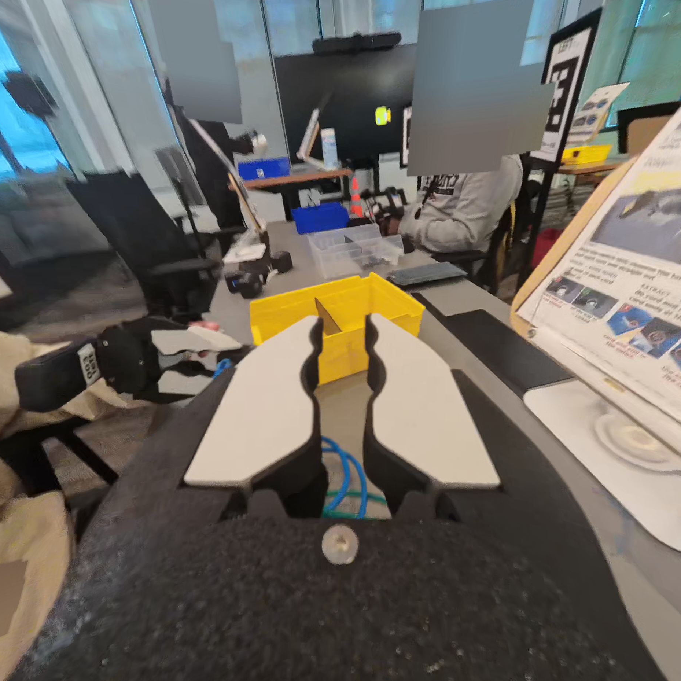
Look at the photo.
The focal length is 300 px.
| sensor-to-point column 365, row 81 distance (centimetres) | 317 |
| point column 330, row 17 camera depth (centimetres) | 381 |
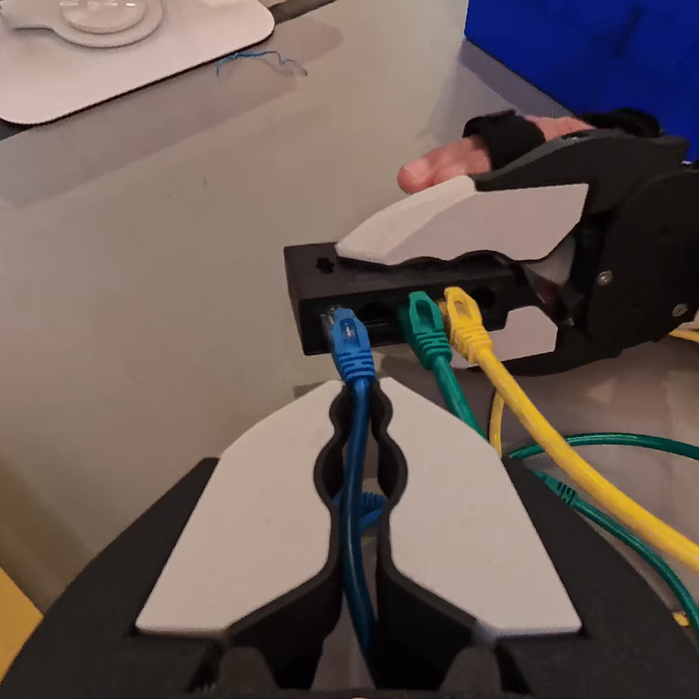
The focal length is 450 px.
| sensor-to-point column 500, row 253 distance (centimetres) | 18 |
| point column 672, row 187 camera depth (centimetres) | 16 |
